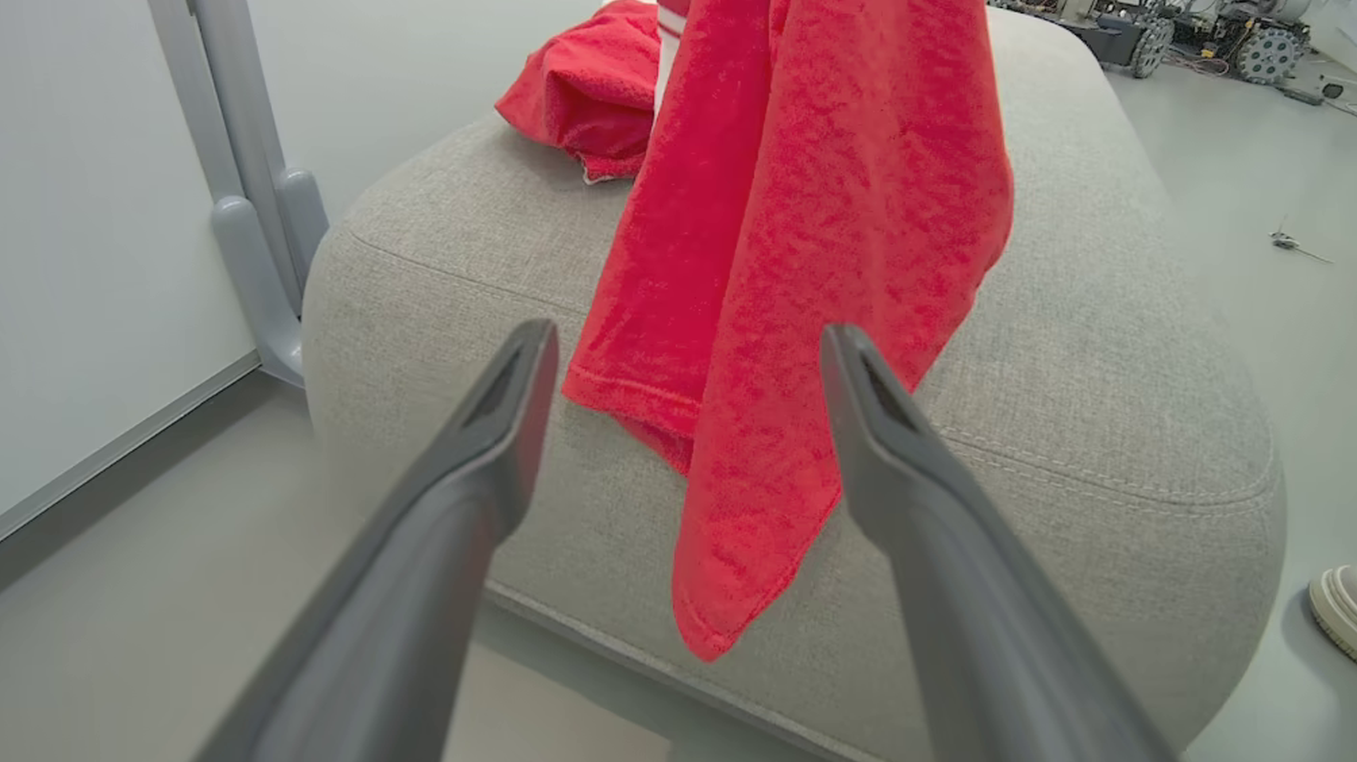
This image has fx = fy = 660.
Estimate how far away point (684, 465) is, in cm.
29.9
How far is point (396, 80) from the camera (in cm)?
71.4
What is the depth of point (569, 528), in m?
0.35
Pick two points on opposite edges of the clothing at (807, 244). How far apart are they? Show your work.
Real size: about 13.5 cm
Edge pixels: (628, 202), (978, 285)
Size in the image = sqrt((978 - 628)^2 + (285 - 202)^2) = 360 px
